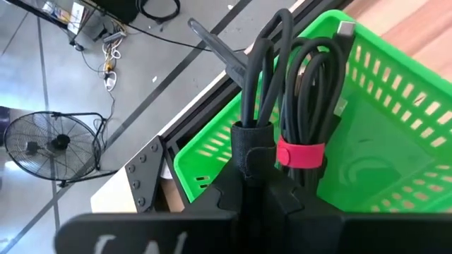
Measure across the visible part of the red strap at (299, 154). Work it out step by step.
Actual size ≈ 1.3 cm
Edges: (297, 167), (301, 144)
Size in pixels = √((301 − 297)² + (167 − 144)²) = 23 px
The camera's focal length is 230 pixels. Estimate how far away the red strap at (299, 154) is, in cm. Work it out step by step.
Distance = focal length × actual size ÷ size in pixels = 230 × 1.3 ÷ 23 = 13.0 cm
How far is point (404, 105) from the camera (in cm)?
13.0
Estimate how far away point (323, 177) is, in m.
0.169
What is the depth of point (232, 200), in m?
0.066
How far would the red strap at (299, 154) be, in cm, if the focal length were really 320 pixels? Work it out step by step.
Distance = focal length × actual size ÷ size in pixels = 320 × 1.3 ÷ 23 = 18.1 cm
